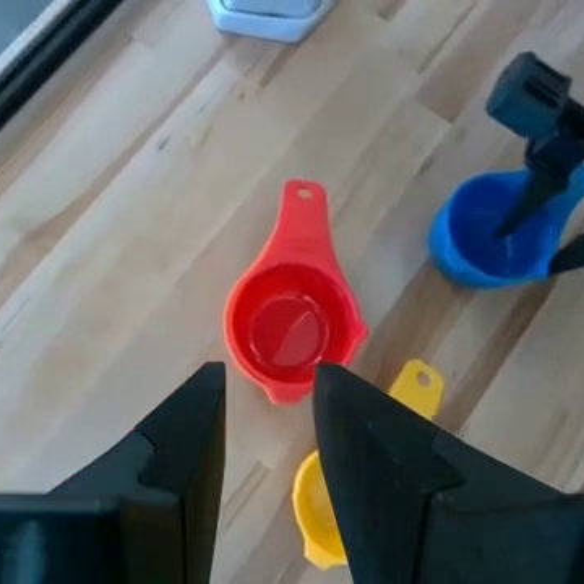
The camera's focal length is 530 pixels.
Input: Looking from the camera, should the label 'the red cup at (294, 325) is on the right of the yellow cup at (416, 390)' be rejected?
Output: Yes.
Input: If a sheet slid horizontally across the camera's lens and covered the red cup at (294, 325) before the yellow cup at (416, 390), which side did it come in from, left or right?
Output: Left.
